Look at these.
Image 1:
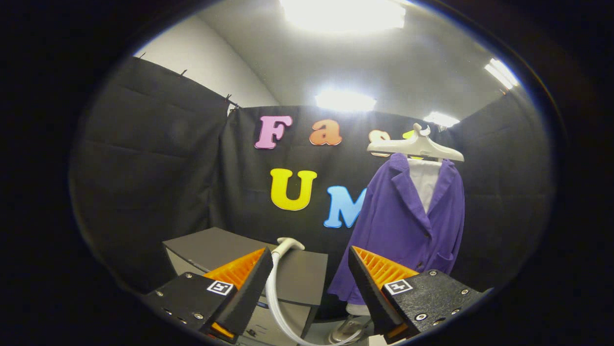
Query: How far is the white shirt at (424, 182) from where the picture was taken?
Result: Looks like 40.8 centimetres.
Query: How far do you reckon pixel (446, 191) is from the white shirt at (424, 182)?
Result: It comes to 8.4 centimetres.
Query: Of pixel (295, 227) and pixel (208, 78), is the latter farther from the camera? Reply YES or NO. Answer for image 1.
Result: YES.
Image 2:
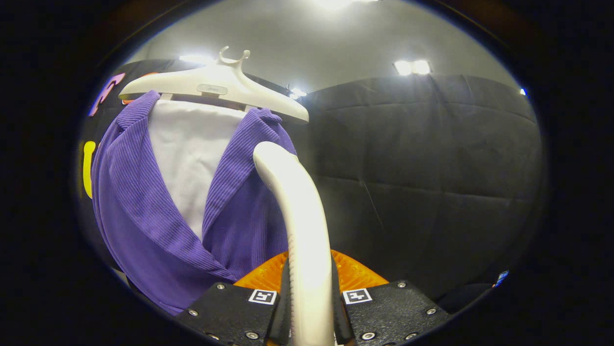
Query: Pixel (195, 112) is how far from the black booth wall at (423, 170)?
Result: I get 63.6 centimetres.
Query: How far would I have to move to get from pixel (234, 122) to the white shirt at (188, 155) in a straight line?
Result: Looks like 8.2 centimetres.
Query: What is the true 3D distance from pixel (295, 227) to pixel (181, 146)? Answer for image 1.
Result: Close to 98.6 centimetres.
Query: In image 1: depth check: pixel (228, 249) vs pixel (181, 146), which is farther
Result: Pixel (181, 146) is further away.
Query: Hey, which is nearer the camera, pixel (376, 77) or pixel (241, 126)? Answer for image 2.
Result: Should be pixel (241, 126).
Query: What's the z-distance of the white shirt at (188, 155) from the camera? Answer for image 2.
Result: The white shirt at (188, 155) sits about 15.7 centimetres away.
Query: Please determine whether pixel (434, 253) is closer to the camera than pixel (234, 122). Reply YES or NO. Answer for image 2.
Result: NO.
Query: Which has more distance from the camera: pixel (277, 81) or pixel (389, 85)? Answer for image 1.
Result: It would be pixel (277, 81).
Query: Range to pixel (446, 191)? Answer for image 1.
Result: The depth is 35.9 centimetres.
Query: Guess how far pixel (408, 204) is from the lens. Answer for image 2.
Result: Close to 48.3 centimetres.
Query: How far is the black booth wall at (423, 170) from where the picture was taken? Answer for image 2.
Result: I'd estimate 45.9 centimetres.
